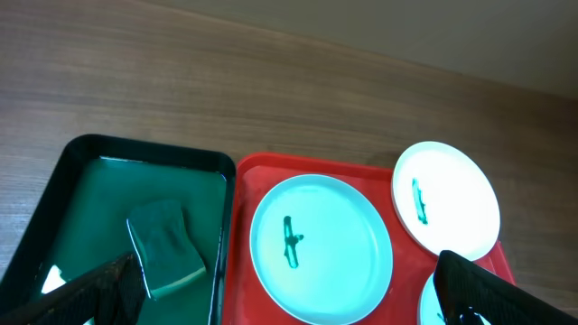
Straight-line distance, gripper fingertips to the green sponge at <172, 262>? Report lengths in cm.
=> My estimate: 24.6 cm.
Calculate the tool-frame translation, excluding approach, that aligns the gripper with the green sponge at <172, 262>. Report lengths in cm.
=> The sideways and vertical offset from the gripper's axis to the green sponge at <172, 262> is 12.1 cm left and 15.1 cm down.
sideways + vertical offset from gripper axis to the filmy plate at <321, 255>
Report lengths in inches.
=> The in-plane displacement from the gripper axis to the filmy plate at <321, 255> amounts to 1.6 in right and 7.6 in down.
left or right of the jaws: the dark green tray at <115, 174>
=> The dark green tray at <115, 174>? left.
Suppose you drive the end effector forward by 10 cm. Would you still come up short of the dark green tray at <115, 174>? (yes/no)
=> Yes
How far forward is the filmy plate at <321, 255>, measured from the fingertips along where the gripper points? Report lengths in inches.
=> 8.1 in.
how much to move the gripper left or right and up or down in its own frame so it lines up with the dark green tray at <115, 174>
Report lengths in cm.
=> The gripper should go 20.6 cm left and 9.1 cm down.
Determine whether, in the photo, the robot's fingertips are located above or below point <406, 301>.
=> In the photo, the robot's fingertips are above point <406, 301>.
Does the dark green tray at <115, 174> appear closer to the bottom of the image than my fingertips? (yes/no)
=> No.
